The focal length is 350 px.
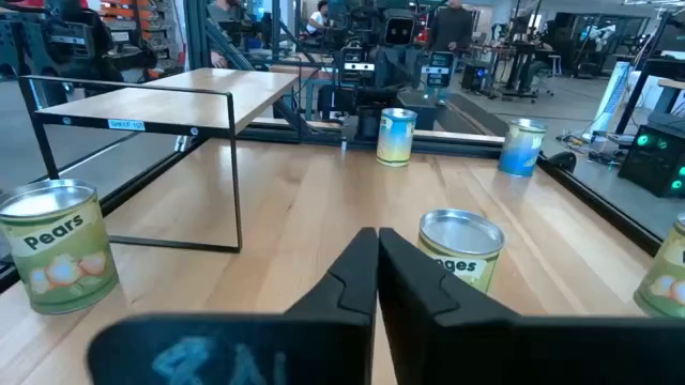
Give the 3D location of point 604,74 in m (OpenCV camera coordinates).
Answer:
(3.724, -1.653, 4.858)

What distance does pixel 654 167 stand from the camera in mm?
2960

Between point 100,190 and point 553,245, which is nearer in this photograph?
point 553,245

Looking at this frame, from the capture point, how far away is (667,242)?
0.332 metres

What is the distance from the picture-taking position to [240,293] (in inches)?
13.28

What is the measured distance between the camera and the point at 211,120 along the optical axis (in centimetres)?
35.2

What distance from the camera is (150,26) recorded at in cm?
453.7

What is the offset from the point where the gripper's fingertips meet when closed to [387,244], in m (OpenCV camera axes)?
(0.002, -0.004, -0.017)

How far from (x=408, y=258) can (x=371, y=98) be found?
2.202 ft

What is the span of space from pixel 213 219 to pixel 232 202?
0.052 meters

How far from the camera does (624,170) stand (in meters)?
3.225

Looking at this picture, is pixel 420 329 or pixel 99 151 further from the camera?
pixel 99 151

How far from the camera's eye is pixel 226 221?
453mm

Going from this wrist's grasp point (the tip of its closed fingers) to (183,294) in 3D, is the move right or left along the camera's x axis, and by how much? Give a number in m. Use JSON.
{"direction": "left", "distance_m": 0.162}

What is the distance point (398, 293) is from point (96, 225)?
322mm

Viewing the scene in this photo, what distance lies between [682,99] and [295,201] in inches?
168.50

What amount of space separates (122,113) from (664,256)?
0.559 meters

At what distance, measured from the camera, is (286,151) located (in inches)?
28.24

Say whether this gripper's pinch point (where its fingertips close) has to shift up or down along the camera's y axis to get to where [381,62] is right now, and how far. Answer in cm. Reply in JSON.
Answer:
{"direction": "up", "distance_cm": 22.5}

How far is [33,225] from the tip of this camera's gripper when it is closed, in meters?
0.291

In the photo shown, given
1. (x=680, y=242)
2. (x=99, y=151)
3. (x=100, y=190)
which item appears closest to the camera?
(x=680, y=242)

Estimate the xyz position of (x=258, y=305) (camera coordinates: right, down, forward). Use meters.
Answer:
(-0.078, 0.107, 0.324)

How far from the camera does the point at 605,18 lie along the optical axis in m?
4.649

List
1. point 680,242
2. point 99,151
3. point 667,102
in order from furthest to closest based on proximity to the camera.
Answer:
point 667,102
point 99,151
point 680,242

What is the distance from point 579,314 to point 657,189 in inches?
140.69

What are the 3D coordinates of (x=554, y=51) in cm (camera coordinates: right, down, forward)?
(292.3, -190.5, 469.8)
